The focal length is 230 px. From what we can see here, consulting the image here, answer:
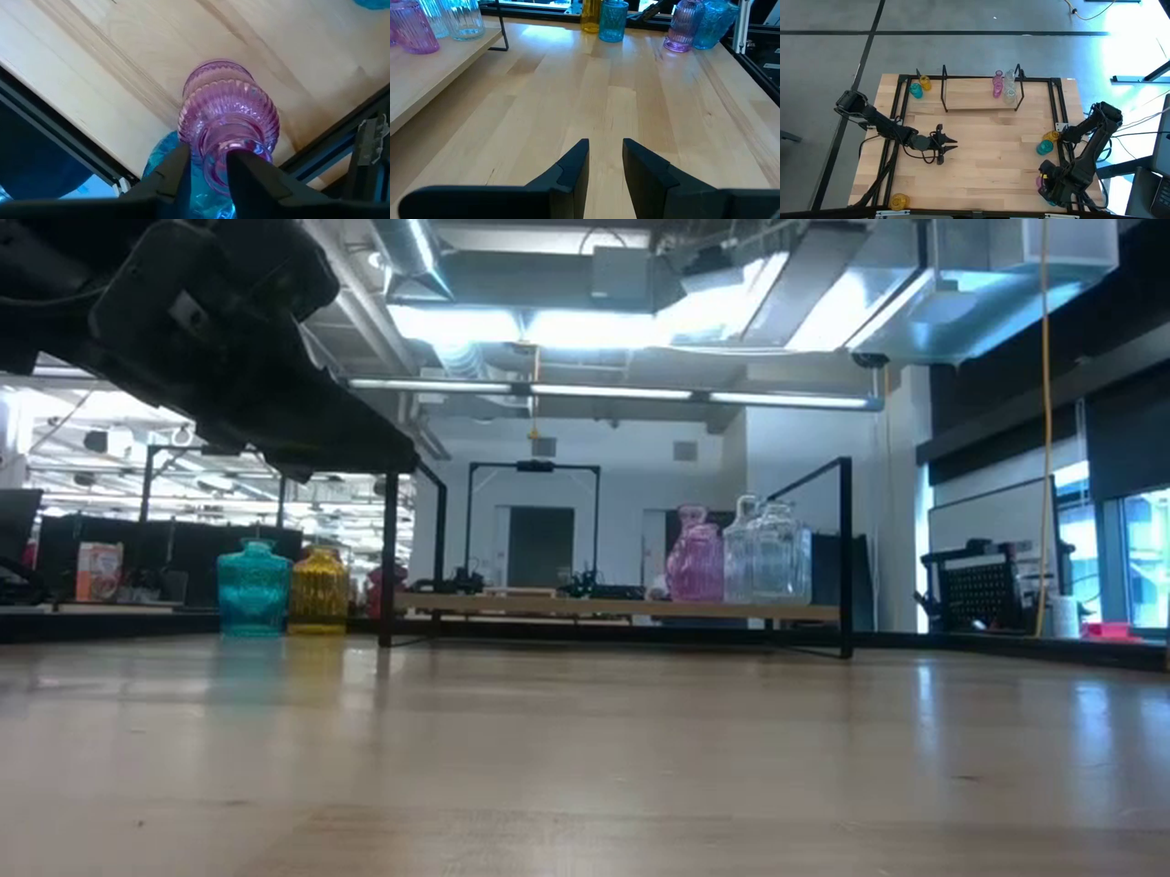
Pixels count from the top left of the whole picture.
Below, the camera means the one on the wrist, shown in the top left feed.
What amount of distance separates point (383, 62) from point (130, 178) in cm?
26.3

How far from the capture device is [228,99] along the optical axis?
0.114 metres

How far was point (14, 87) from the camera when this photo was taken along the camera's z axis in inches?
8.68

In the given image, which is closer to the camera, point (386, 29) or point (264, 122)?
point (264, 122)

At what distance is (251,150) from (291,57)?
5.39 inches

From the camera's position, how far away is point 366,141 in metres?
0.182

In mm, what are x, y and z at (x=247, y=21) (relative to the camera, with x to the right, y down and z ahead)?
(44, -73, 193)

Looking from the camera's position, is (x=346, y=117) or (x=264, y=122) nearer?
(x=264, y=122)

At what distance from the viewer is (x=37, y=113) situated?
0.746 ft

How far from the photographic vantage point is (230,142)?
0.096m

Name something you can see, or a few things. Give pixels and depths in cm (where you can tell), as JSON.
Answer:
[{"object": "pink vase", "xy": [229, 122], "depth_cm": 10.7}, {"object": "blue vase", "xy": [203, 202]}]

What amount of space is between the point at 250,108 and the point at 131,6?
145mm

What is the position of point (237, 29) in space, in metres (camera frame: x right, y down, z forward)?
(0.036, -0.067, 0.195)

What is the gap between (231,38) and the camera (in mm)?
198

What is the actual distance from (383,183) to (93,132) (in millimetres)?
251

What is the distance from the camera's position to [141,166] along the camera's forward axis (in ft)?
0.808

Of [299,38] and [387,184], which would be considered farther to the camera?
[299,38]

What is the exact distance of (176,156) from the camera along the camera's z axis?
83 mm
